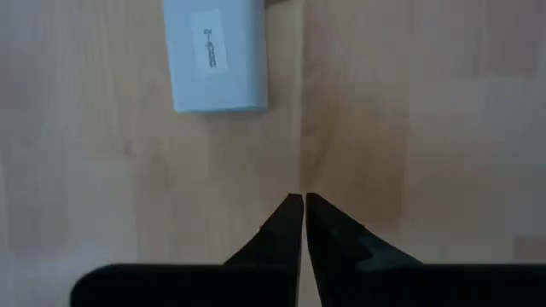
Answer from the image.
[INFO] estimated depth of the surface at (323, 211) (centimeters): 8.6
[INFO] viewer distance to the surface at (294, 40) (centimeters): 11.9
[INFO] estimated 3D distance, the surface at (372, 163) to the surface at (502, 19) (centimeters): 7.3
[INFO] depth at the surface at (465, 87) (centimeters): 10.9
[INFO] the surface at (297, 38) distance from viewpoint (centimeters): 11.9
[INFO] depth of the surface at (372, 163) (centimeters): 11.9
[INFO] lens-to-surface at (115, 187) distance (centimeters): 14.4
